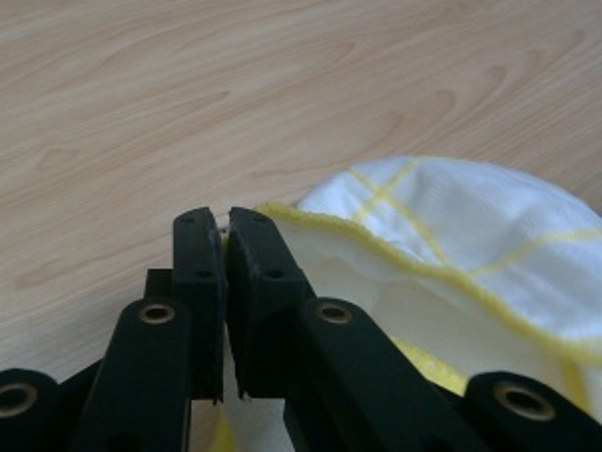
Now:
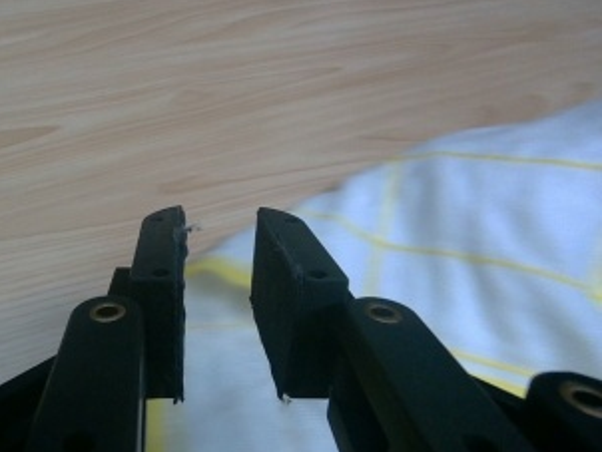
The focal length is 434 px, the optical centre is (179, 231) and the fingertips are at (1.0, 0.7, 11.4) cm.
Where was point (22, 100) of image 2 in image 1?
out of view
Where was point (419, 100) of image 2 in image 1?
[318, 117]
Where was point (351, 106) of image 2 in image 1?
[240, 138]
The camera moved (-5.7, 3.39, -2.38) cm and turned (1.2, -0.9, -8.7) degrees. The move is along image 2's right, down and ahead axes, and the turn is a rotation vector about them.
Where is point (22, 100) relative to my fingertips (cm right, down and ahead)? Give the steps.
Match in image 1: out of view, so can't triangulate
Estimated depth ≈ 22.2 cm
Right of the camera = (x - centre x) · depth / focal length = (22 - 179) · 22.2 / 434 = -8.0 cm
Down from the camera = (y - centre y) · depth / focal length = (100 - 231) · 22.2 / 434 = -6.7 cm
Offset = (right, down, depth) - fingertips = (-8.0, -6.7, 22.2) - (1.0, 0.7, 11.4) = (-9.0, -7.4, 10.8) cm
Would closing now pinch that exact spot? no
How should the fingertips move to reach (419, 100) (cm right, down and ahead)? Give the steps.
Match in image 1: (318, 117)
Lens distortion: small
Without the rotation = (318, 117) rotated by (-1.2, 0.9, 8.7) degrees = (340, 149)
Parallax in x = 340 - 419 = -79 px
Pixels from centre = 340 - 179 = 161 px
Depth = (focal length · move right - pixels from centre · move ahead) / parallax = (434 · (-5.7) - 161 · (-2.38)) / (-79) = (-2473.8 - (-383.18)) / (-79) = -2090.62 / (-79) = 26.5 cm
Right of the camera ≈ 14.8 cm
Down from the camera ≈ -8.1 cm
Offset = (right, down, depth) - fingertips = (14.8, -8.1, 26.5) - (1.0, 0.7, 11.4) = (13.8, -8.8, 15.1) cm
Would closing now pinch that exact spot? no
